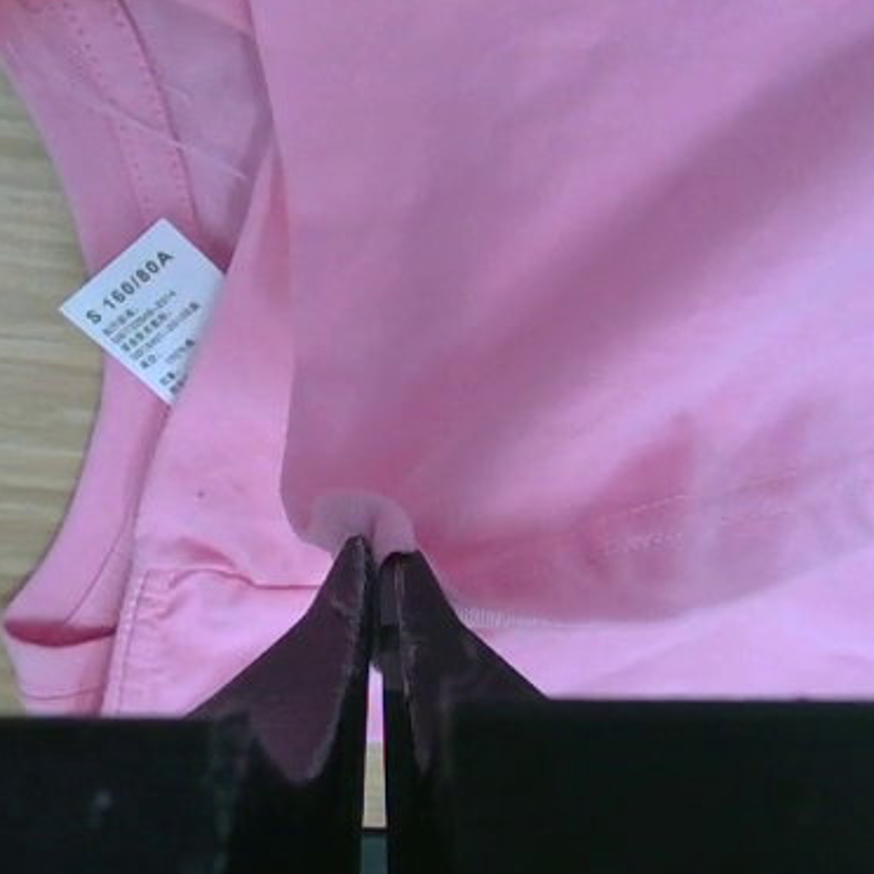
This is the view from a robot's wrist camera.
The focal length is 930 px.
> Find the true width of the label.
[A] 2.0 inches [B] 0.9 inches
[B] 0.9 inches
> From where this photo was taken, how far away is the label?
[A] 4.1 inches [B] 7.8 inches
[B] 7.8 inches
